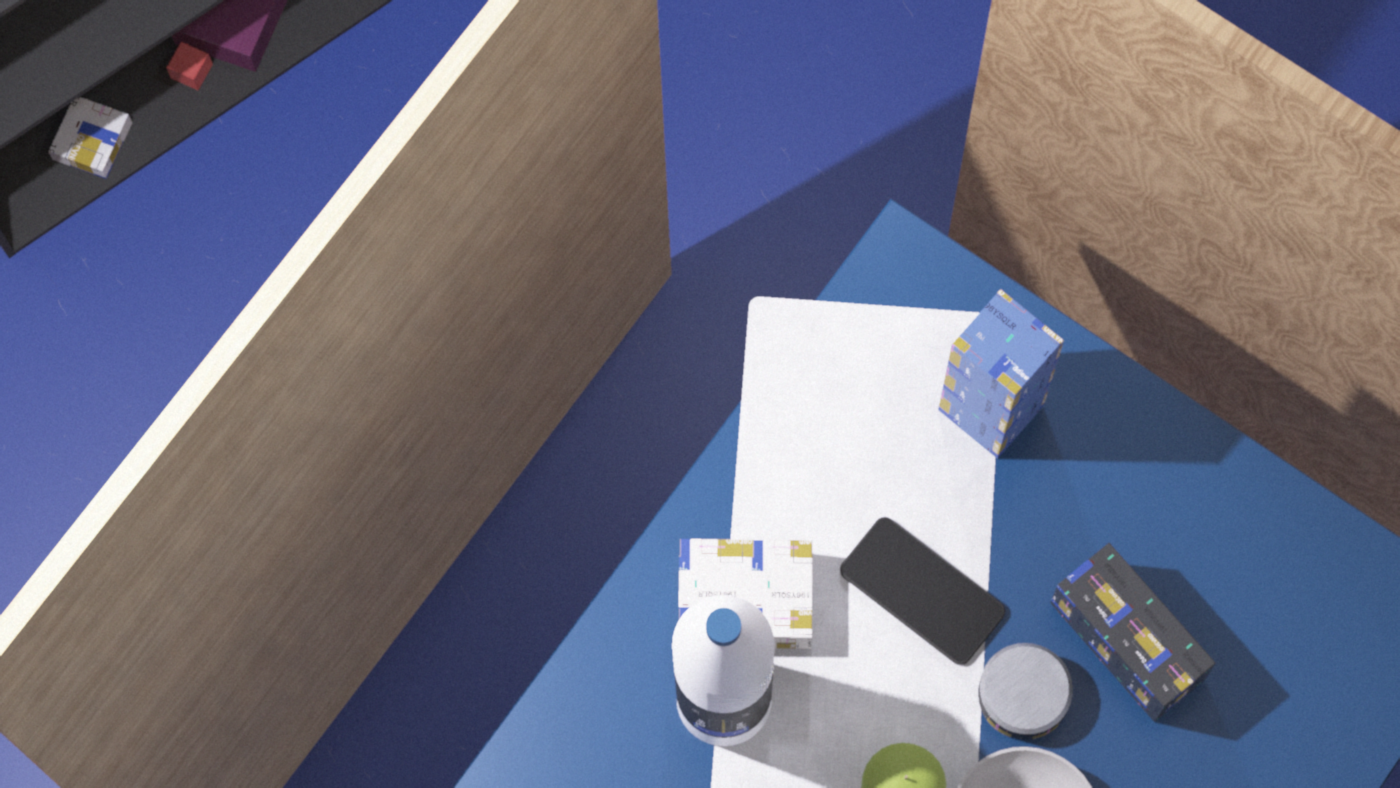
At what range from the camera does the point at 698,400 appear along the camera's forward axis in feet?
13.06

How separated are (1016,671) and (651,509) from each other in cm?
92.8

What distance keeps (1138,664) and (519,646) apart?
1.04 m

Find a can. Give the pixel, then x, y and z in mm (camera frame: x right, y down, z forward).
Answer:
(1025, 691), at (298, 272, 3084)

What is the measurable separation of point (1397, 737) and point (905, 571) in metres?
0.48

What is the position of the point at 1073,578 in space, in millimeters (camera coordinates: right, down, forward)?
(341, 168, 3074)

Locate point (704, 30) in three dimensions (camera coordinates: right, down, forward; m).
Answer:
(0.005, -0.444, 4.115)

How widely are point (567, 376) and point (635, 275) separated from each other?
14.0 cm

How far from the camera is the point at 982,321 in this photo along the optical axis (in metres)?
3.00

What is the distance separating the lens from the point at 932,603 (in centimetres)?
313.6

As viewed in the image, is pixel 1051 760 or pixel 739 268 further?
pixel 739 268

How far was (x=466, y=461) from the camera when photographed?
3685 mm

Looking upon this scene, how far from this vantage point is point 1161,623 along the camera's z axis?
3061mm

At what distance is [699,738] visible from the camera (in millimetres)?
3107

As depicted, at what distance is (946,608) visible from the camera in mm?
3135

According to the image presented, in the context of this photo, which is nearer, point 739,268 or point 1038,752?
point 1038,752

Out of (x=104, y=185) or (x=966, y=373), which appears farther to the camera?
(x=104, y=185)

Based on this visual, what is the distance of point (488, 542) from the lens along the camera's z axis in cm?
393.2
